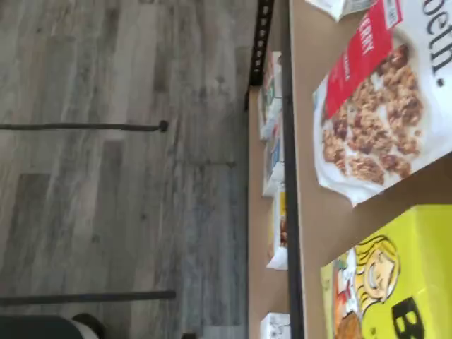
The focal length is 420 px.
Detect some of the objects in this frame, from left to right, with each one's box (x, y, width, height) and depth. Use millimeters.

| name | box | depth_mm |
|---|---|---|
| white box | [258, 52, 24, 88] | 961 |
| white box | [266, 184, 22, 86] | 840 |
| white granola bag | [314, 0, 138, 206] | 276 |
| yellow cardboard box | [321, 206, 131, 133] | 211 |

